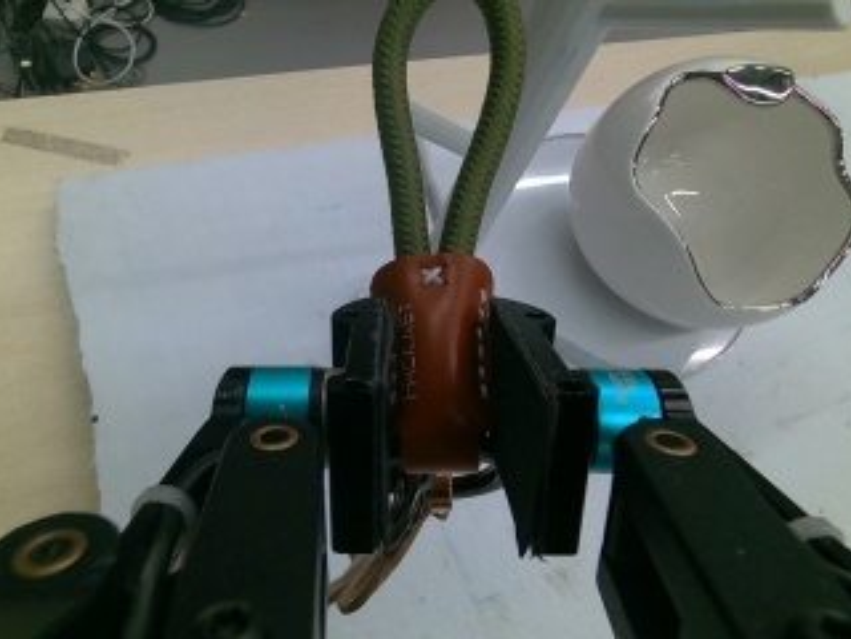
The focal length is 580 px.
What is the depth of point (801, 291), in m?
0.277
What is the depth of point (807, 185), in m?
0.298
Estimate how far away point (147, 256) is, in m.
0.290
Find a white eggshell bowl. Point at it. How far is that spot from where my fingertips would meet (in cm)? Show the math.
Where the fingertips would meet: at (432, 357), depth: about 11.4 cm
White eggshell bowl: at (716, 211), depth: about 33.1 cm
Ahead = object depth - fingertip depth = 33.1 - 11.4 = 21.7 cm
Right of the fingertips: about 18.2 cm
Down from the fingertips: about -6.9 cm
Total distance = sqrt(ahead^2 + right^2 + down^2) = sqrt(21.7^2 + 18.2^2 + (-6.9)^2) = 29.2 cm
